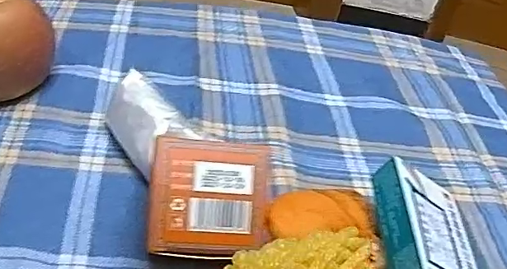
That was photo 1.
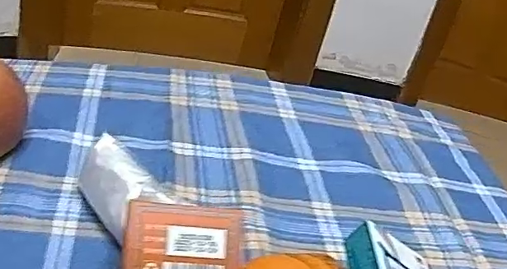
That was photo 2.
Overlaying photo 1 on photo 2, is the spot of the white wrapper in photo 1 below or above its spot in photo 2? above
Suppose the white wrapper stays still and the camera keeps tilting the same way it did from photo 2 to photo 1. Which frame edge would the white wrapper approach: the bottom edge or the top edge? the top edge
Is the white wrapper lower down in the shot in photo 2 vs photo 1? yes
